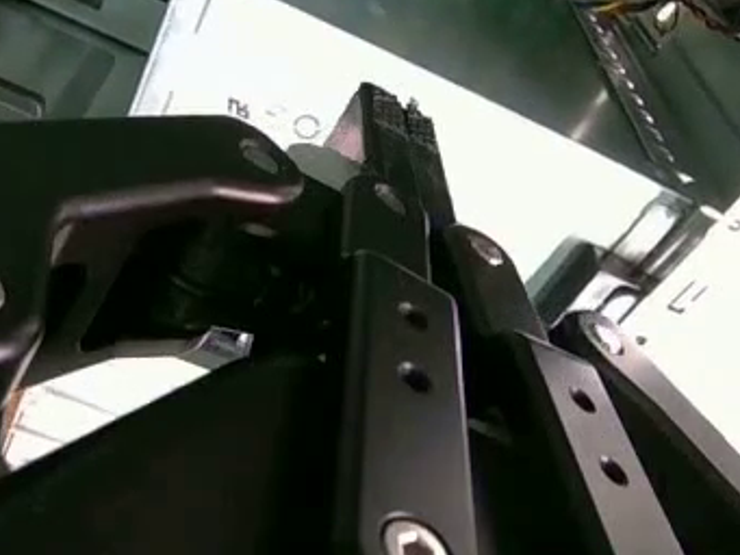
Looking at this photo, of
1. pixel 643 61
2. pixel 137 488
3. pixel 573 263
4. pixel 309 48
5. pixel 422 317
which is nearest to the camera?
pixel 137 488

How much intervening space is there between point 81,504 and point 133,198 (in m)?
0.04

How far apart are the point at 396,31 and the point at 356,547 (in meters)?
0.17

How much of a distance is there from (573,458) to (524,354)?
20 mm

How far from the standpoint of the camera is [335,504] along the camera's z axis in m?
0.07

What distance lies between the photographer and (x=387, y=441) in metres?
0.08

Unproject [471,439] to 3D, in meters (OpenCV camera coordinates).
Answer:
(0.012, 0.019, 0.100)

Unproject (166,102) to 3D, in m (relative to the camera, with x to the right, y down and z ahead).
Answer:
(-0.050, -0.043, 0.208)

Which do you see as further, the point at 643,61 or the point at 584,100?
the point at 643,61

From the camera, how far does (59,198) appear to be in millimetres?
89

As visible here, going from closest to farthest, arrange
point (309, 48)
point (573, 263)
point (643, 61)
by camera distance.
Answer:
point (309, 48)
point (573, 263)
point (643, 61)

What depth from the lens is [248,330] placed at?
0.12m

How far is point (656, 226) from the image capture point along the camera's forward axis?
22.9 cm

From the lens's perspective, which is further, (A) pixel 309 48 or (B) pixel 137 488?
(A) pixel 309 48

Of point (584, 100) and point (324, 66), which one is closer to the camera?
point (324, 66)

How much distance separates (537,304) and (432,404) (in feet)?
0.52

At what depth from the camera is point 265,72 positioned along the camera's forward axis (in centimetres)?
20.4

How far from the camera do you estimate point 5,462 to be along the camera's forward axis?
75mm

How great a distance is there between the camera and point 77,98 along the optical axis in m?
0.31

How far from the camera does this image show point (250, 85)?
0.675 feet

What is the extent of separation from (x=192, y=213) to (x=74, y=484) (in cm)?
4.6

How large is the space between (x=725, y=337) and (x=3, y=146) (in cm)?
43.8

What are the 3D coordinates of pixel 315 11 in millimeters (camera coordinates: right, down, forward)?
(-13, -61, 200)
